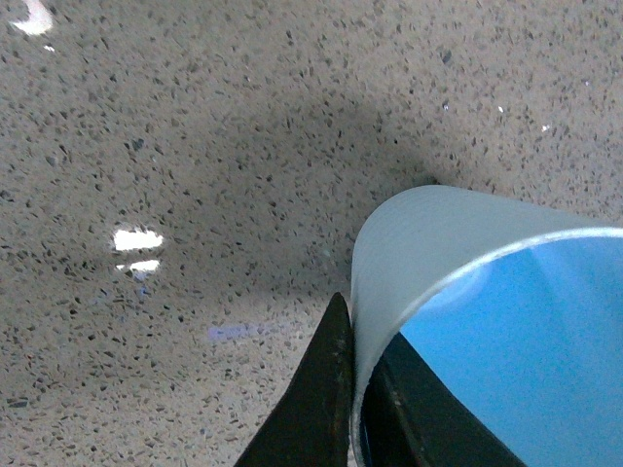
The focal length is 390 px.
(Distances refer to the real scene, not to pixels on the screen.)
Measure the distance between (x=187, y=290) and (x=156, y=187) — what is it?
40 mm

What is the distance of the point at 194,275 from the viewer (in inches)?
5.72

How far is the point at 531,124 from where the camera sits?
0.169 metres

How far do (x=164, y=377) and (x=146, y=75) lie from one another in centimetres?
11.1

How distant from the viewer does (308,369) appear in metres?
0.071

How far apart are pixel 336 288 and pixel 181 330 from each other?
6.3cm

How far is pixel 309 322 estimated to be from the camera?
0.162 metres

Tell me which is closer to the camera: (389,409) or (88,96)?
(389,409)

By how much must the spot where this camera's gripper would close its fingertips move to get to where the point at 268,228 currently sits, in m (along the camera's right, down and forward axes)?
(-0.027, -0.023, 0.047)

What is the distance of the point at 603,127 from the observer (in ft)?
0.590

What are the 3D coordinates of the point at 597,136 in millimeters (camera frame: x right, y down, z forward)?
(134, -48, 180)

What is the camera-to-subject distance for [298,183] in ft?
0.485

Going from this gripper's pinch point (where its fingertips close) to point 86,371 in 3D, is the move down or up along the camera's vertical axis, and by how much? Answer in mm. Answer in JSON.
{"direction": "down", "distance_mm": 30}

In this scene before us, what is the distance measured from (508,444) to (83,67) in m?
0.173

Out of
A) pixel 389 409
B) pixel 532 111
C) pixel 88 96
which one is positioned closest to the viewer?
pixel 389 409

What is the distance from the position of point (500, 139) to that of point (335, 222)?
0.267 ft

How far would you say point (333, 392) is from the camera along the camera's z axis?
0.066m

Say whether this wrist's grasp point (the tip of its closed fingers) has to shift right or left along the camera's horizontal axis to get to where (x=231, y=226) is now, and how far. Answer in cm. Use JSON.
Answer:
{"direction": "left", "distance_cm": 4.0}

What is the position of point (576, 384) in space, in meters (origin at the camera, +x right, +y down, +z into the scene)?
(0.077, 0.042, 0.112)

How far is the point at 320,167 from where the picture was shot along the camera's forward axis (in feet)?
0.488

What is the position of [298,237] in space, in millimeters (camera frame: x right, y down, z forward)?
(-5, -1, 153)

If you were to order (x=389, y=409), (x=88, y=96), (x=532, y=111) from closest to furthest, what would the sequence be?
(x=389, y=409)
(x=88, y=96)
(x=532, y=111)

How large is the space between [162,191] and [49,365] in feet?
0.246

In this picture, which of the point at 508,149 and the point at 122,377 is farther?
the point at 508,149

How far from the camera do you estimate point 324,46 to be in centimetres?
14.0

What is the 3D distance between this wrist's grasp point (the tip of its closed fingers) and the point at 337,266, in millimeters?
58

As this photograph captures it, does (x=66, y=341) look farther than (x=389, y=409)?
Yes
